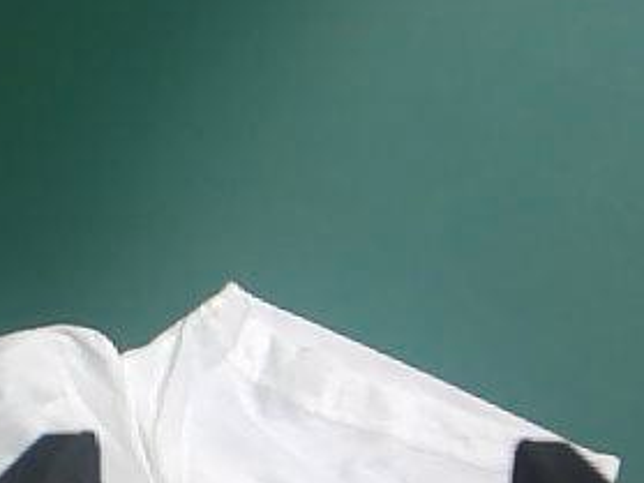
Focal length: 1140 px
What's the distance to the surface at (81,243) from the camera position? No need to be exact. Answer: 20 inches
Tell me how far it is between the surface at (335,70) and the surface at (294,190). No need to be exact. Answer: 3 inches
Looking at this photo, what's the depth of the surface at (47,299)? No need to be exact. Answer: 19 inches
Is the gap between the camera and the surface at (370,68) smaller than 40 inches? Write 1 for yes and 0 for no. Answer: 1
how far is the surface at (81,243) from the surface at (268,461) in real life
No need to be exact. Answer: 5 inches
Say how far the surface at (47,299) is from the surface at (495,250). No need to be exact. Answer: 8 inches
What's the range from the camera to the surface at (268,461)? No need to be exact. Answer: 18 inches
How far from the camera would you say the surface at (294,190) is? No need to be exact. Answer: 21 inches
